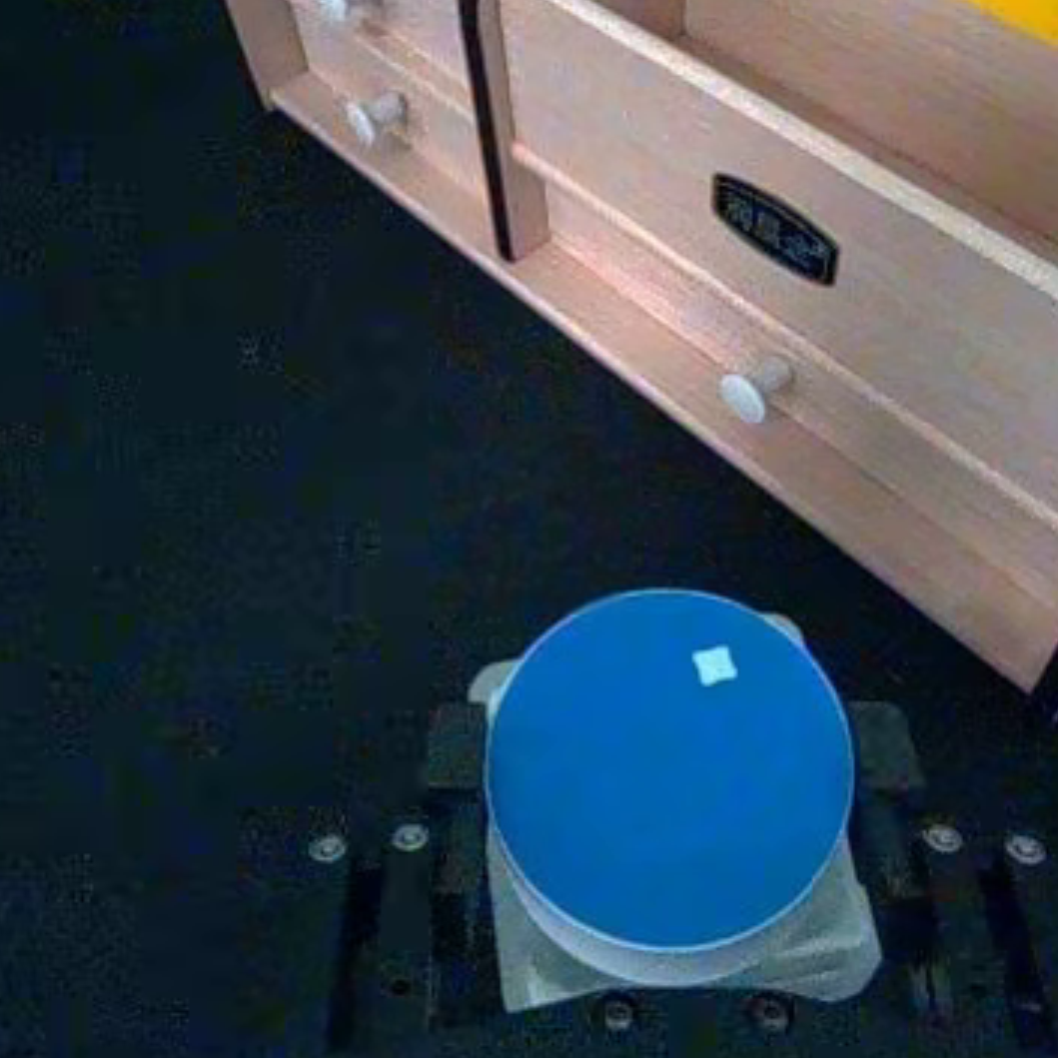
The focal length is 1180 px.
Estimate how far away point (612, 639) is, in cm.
15.5
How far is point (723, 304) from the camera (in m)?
0.251
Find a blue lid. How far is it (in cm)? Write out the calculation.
Position in the image: (669, 750)
Edge pixels: (487, 770), (852, 770)
Span in pixels = 852 − 487 = 365 px
Actual span ≈ 4.6 cm
Distance = focal length × actual span ÷ span in pixels = 1180 × 4.6 ÷ 365 = 14.9 cm
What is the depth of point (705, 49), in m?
0.292
